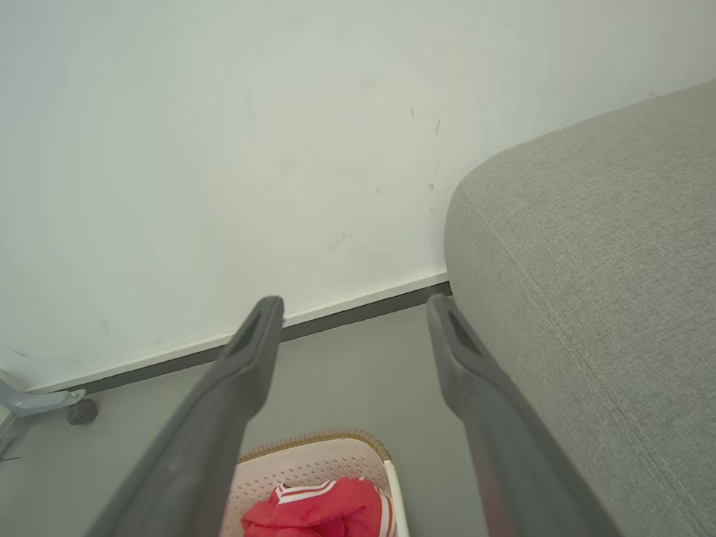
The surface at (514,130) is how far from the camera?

60.1 centimeters.

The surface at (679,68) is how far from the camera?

54.5 centimeters.

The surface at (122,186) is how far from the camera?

64.7 centimeters.

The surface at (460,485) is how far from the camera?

48.0 centimeters.

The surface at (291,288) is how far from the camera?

76.3 centimeters.

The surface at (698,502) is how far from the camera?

15.1 centimeters.

